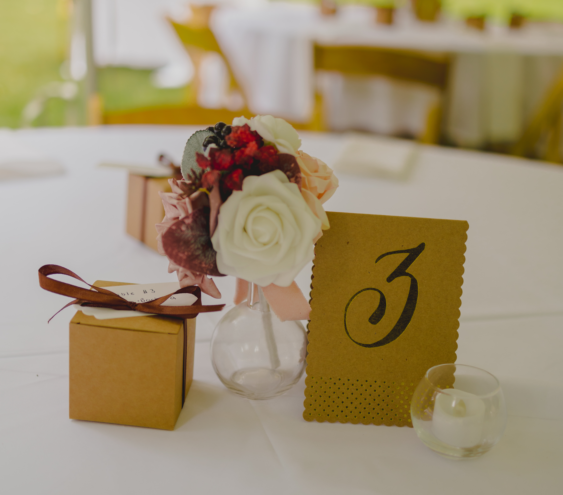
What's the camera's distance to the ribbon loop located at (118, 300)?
25.3 inches
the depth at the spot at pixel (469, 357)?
30.3 inches
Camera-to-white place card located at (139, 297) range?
26.1 inches
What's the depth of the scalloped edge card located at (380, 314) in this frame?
26.0 inches
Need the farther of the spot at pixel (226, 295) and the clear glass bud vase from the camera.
The spot at pixel (226, 295)
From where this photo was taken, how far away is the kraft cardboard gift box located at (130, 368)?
24.7 inches
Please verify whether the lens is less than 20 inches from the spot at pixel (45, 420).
Nope
